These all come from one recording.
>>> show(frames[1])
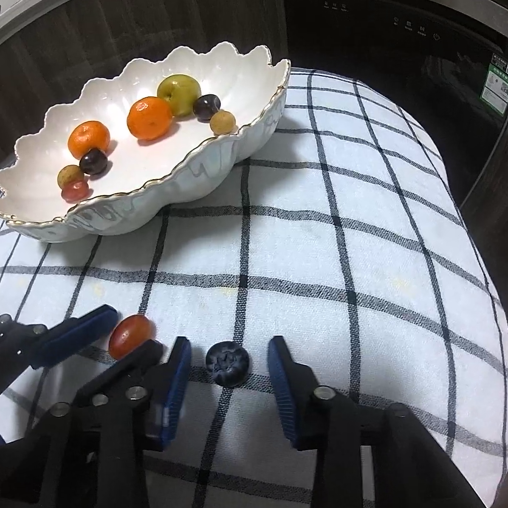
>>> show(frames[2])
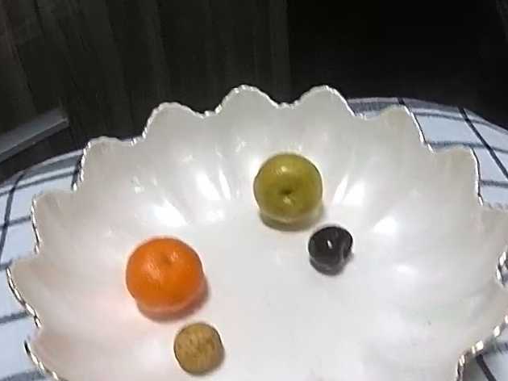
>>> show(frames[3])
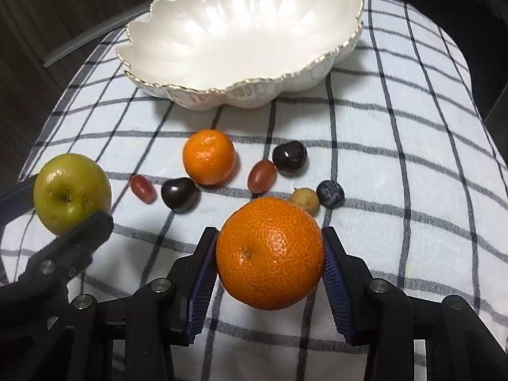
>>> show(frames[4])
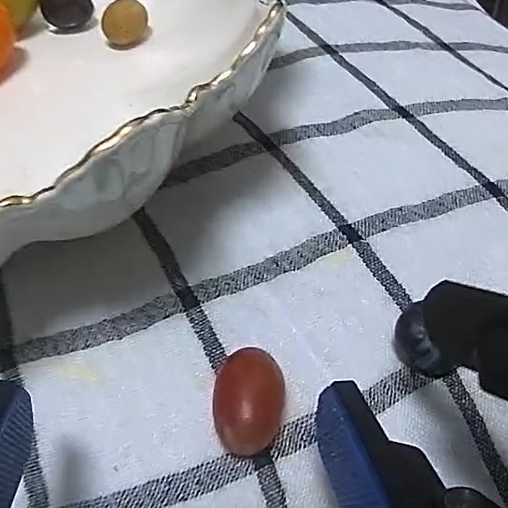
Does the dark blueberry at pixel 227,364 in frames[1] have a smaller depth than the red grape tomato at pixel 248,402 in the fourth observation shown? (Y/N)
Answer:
Y
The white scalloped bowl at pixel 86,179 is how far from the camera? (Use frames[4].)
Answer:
5.0 inches
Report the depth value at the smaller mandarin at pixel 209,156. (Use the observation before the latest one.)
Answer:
8.0 inches
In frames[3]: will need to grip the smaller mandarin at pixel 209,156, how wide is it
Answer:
1.7 inches
